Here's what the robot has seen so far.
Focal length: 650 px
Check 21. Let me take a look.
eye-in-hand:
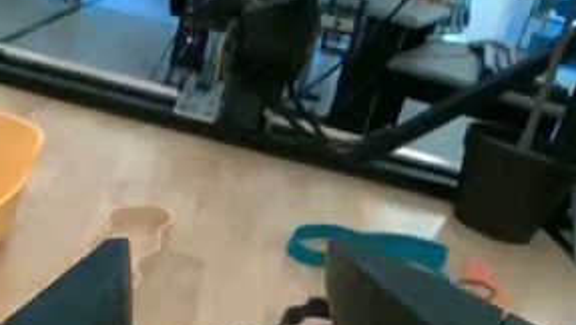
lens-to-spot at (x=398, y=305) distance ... 3.3 in
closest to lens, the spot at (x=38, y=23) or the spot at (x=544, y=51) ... The spot at (x=544, y=51)
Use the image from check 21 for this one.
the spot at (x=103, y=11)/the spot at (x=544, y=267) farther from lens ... The spot at (x=103, y=11)
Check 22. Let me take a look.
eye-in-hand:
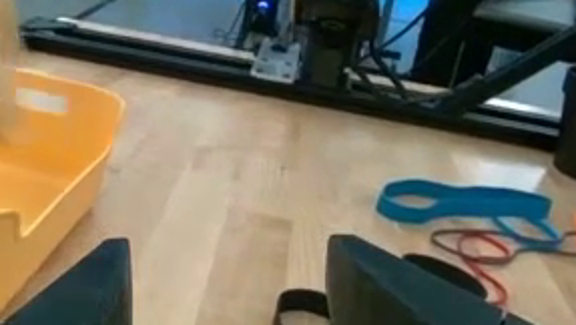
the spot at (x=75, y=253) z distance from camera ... 15.4 in
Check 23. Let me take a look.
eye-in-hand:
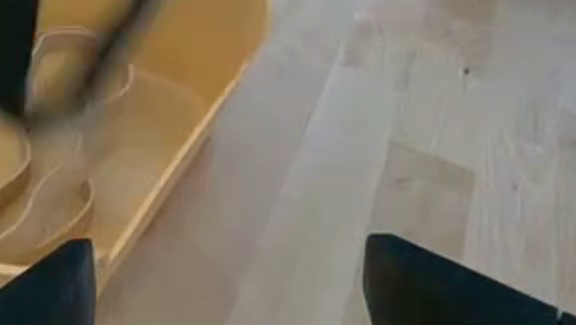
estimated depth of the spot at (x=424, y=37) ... 18.2 in
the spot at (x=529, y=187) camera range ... 15.2 in
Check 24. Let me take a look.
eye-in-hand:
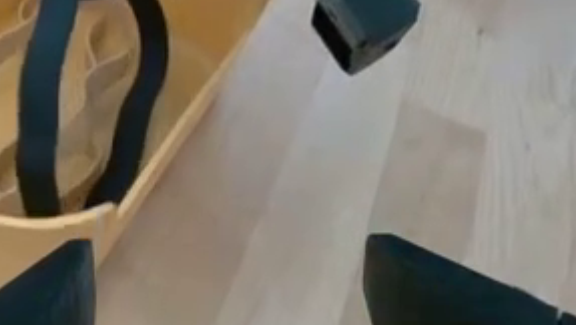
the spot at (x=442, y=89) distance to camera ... 15.4 in
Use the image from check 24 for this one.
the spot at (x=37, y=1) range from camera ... 13.2 in
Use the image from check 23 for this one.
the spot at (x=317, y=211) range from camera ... 13.1 in
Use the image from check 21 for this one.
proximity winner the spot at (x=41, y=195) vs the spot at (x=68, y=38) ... The spot at (x=41, y=195)
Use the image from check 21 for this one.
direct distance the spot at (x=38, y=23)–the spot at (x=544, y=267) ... 152.3 in
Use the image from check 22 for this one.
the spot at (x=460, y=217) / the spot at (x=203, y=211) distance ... 8.3 in
